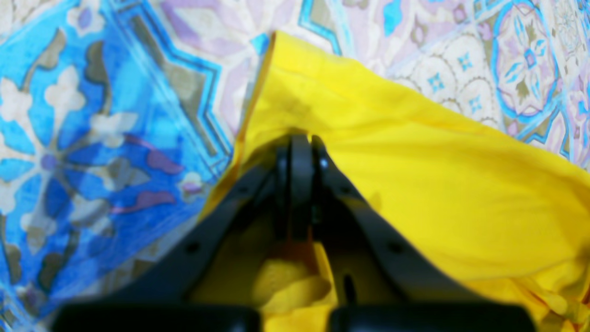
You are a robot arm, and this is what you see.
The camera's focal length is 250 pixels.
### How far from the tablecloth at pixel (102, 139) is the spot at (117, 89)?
19 mm.

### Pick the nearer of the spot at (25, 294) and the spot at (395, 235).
The spot at (395, 235).

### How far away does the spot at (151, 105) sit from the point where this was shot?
94 mm.

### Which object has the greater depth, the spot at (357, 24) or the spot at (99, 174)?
The spot at (357, 24).

